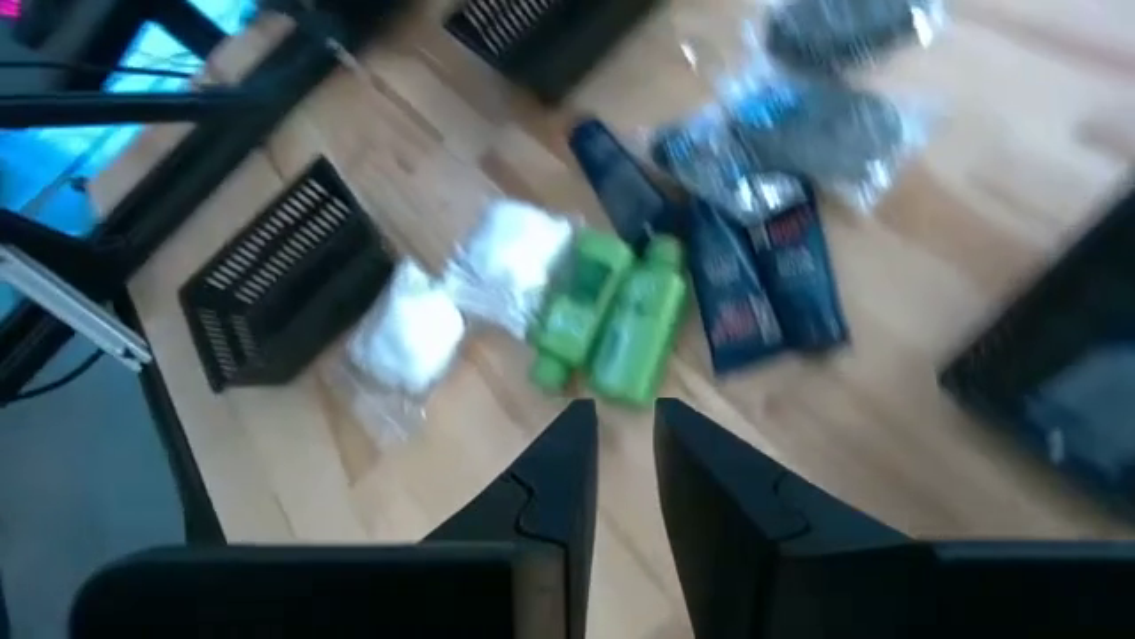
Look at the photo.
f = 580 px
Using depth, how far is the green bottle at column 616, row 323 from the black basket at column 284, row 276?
29.7cm

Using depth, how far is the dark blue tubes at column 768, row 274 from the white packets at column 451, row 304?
20.4cm

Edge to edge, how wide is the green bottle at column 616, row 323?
4.0cm

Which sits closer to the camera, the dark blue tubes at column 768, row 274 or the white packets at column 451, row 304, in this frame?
the dark blue tubes

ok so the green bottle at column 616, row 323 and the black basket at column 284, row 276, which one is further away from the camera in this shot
the black basket

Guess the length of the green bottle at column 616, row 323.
10.1cm

